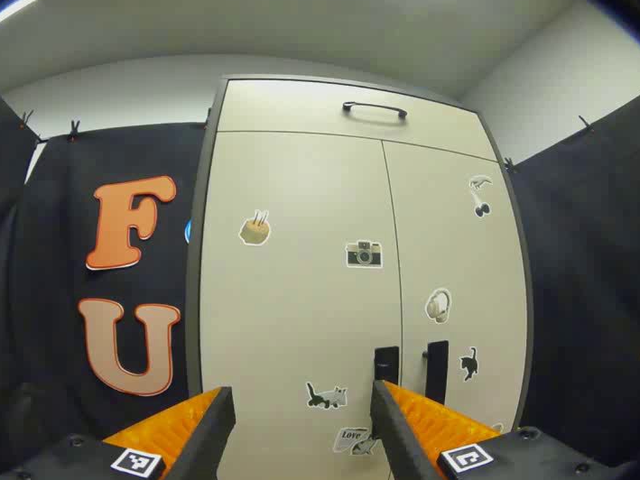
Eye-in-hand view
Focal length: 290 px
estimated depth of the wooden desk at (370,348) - not in this picture
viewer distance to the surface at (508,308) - 15.5 inches
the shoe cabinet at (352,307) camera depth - 13.8 inches
